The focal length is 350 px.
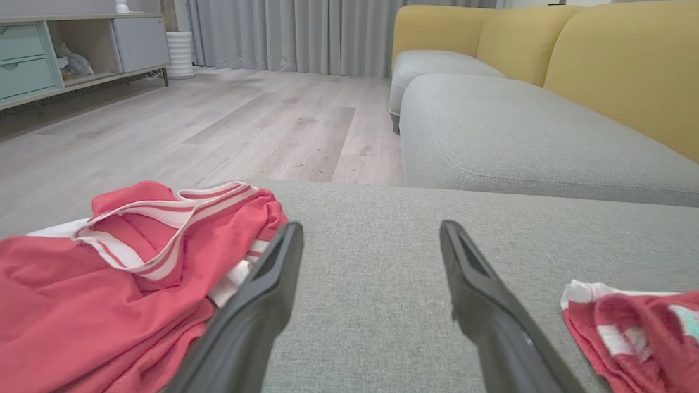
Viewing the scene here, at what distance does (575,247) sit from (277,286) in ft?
1.040

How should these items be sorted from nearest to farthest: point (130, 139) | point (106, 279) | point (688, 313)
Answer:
point (688, 313) < point (106, 279) < point (130, 139)

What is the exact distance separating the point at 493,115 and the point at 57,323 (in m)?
0.839

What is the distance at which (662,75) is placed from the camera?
0.825 m

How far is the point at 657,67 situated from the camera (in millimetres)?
843

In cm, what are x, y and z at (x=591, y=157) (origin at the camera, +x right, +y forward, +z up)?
(45.2, 61.0, 7.4)

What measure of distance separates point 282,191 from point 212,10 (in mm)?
3843

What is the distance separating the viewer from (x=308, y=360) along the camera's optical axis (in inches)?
8.06

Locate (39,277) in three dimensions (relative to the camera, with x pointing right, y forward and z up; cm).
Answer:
(-20.7, 23.2, -5.4)

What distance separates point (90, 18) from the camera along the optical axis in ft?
6.608

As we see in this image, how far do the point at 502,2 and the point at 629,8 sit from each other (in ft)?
7.808

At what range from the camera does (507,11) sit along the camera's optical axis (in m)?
2.109

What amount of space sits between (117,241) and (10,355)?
8.7 cm

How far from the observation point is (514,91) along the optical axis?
1142 mm

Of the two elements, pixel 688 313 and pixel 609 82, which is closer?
pixel 688 313

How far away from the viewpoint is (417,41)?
110.13 inches

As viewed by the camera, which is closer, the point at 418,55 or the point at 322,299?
the point at 322,299

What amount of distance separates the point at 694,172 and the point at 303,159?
1.264m

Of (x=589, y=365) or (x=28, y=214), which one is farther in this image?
(x=28, y=214)

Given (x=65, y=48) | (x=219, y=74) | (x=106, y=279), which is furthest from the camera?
(x=219, y=74)

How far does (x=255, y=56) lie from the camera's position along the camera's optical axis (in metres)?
3.696

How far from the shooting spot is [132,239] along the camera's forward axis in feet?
0.837

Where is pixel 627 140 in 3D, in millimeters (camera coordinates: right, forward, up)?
(601, 697, 122)
